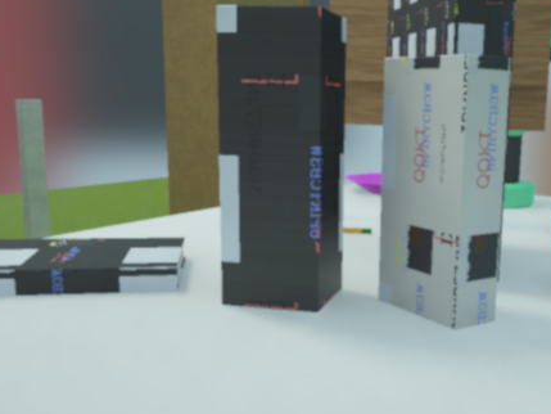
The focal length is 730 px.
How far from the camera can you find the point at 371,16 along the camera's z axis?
0.890 metres

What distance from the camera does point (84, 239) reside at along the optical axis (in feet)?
2.284

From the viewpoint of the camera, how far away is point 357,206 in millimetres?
1056

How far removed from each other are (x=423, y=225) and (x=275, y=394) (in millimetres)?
181

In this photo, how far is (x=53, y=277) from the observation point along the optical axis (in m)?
0.580

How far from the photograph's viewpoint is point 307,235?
518 millimetres

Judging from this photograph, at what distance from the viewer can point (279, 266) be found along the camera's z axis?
52.8cm

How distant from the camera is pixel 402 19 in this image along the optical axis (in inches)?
27.85

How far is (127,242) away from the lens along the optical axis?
2.244 feet

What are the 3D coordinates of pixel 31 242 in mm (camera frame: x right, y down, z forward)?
(-212, 32, 684)

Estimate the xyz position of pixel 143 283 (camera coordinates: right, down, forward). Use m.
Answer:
(-0.101, 0.060, 0.585)

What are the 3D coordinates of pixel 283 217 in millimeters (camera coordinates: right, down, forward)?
(6, 8, 522)

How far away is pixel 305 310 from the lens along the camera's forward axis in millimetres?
526
